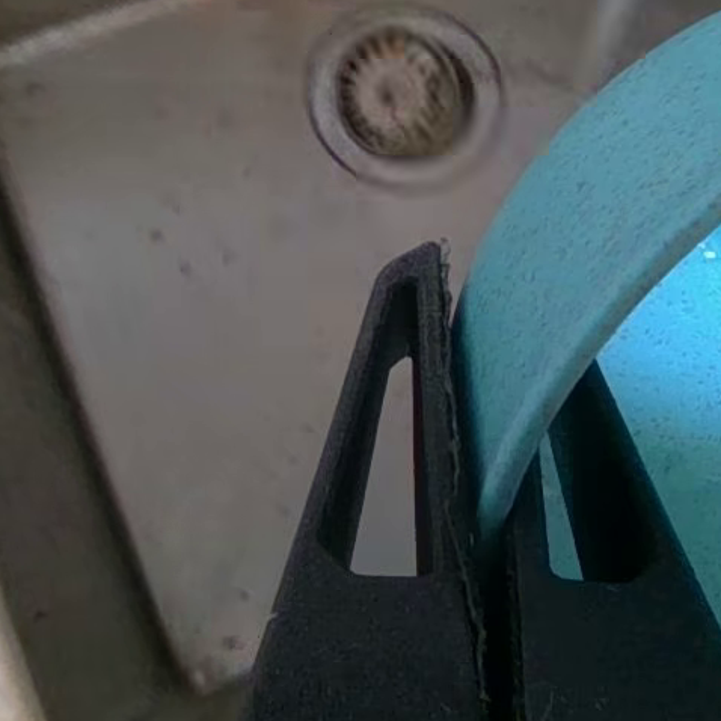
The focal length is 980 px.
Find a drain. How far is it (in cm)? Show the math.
Location: (406, 91)
Edges: (309, 95), (500, 95)
Size in pixels = 500 - 309 = 191 px
Physical size ≈ 11.9 cm
Depth = focal length * physical size / size in pixels = 980 * 11.9 / 191 = 61.1 cm
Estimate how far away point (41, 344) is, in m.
0.511
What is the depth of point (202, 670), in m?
0.506
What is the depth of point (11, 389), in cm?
42.5
